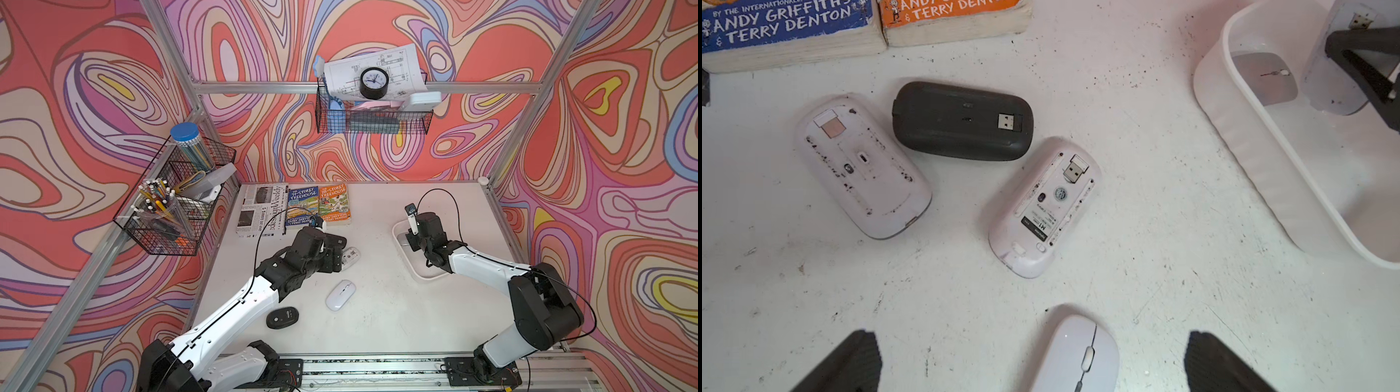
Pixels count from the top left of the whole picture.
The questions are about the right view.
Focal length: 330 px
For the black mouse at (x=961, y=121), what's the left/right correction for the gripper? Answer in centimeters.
Left: 6.5 centimeters.

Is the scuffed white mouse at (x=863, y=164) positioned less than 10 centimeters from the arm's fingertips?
No.

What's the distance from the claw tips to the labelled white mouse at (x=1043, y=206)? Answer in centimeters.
About 16.7 centimeters.

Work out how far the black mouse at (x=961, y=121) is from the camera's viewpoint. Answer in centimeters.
About 26.7 centimeters.

